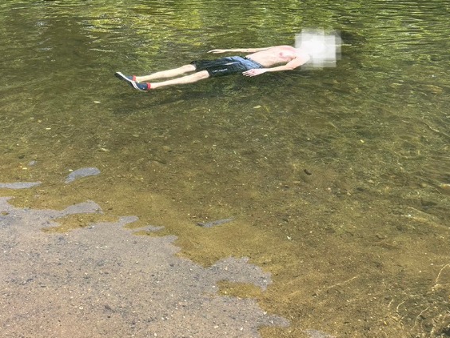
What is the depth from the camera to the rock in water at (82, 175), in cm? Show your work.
Edge pixels: (65, 179), (99, 170)
Actual span across the view ~ 20.5 cm
Span in the image = sqrt((99 - 65)**2 + (179 - 170)**2) = 35 px
Focal length ~ 630 px
Depth = focal length * actual span / span in the image = 630 * 20.5 / 35 = 369.0 cm
